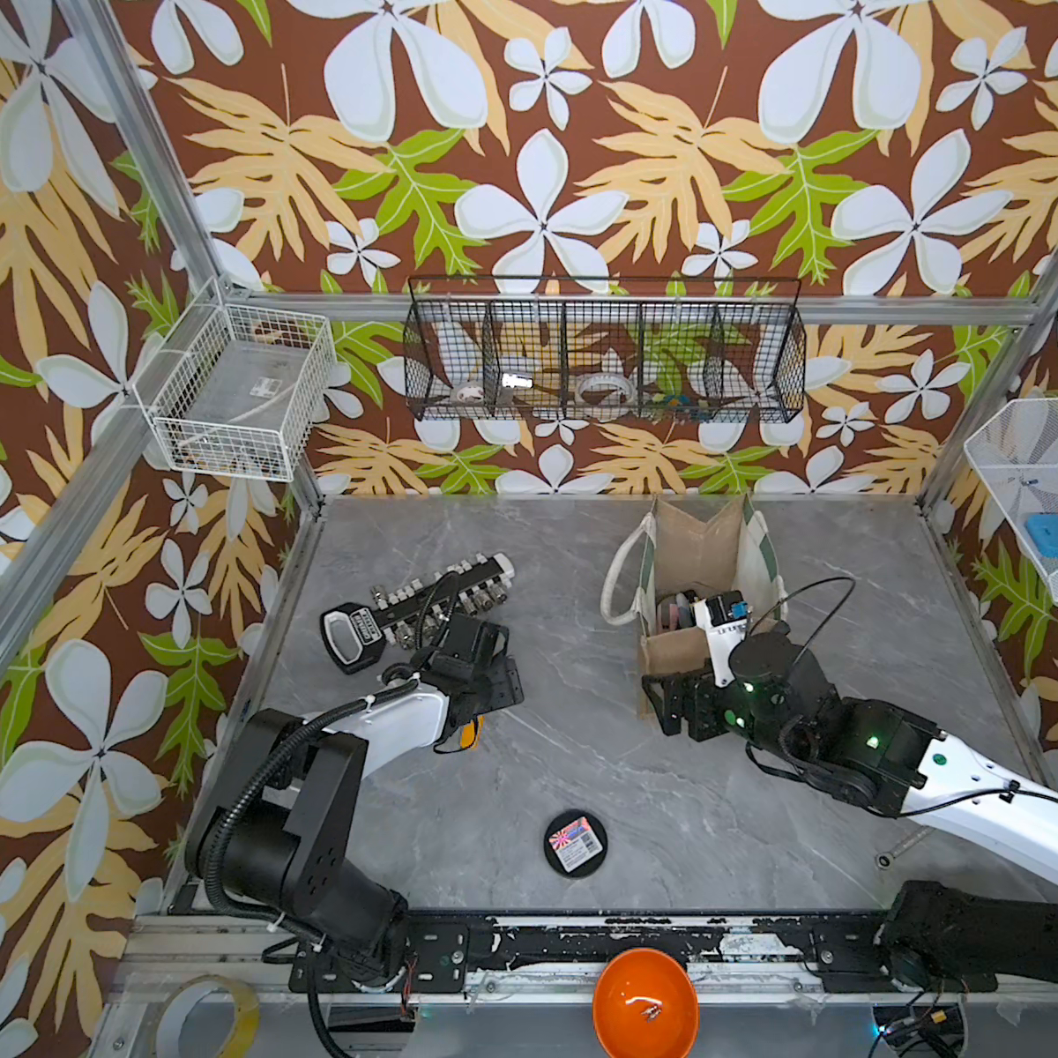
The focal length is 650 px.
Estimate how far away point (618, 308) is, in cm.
93.6
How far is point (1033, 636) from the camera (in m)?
0.984
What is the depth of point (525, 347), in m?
1.003
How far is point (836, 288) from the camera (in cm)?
93.6
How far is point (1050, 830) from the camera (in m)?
0.452
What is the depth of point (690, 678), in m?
0.648
